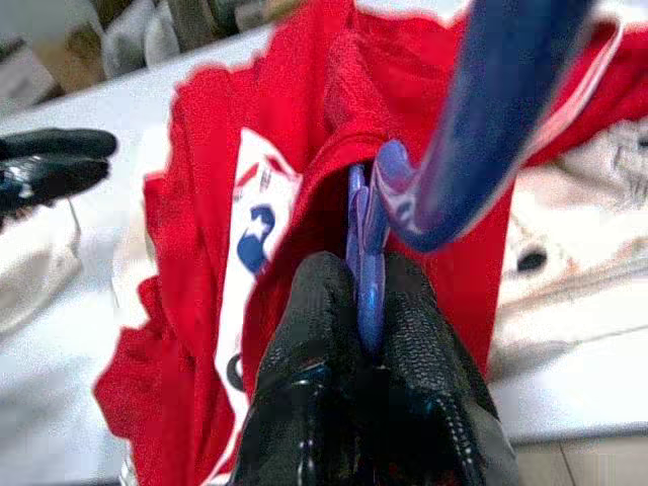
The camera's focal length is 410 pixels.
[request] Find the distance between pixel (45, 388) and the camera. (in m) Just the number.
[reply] 0.315
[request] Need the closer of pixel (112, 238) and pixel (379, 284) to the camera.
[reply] pixel (379, 284)
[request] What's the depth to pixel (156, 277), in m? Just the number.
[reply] 0.306
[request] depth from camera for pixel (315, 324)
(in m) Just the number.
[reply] 0.064
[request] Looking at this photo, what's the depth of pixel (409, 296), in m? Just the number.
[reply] 0.070
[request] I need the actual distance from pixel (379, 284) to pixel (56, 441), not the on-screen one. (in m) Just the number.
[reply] 0.315
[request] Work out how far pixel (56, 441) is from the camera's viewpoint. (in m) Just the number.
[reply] 0.281
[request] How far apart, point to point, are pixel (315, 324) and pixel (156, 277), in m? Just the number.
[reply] 0.271
